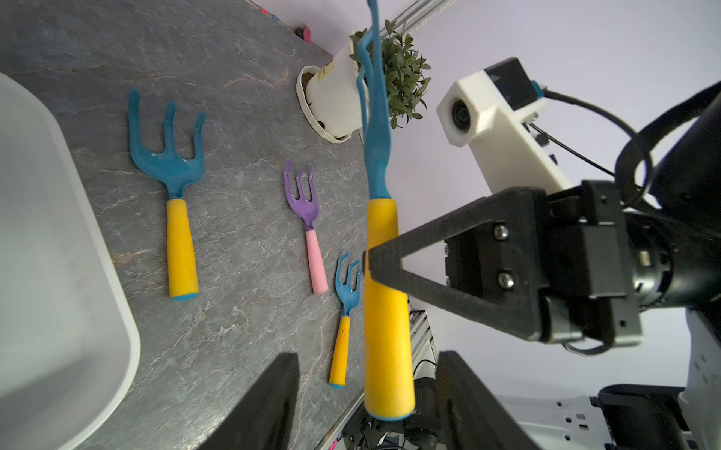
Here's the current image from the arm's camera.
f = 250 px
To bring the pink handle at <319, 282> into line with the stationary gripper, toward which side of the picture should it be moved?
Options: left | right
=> right
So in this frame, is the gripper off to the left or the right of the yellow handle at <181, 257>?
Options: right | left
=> right
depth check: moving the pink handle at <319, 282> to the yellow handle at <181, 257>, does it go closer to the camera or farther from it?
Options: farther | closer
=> closer
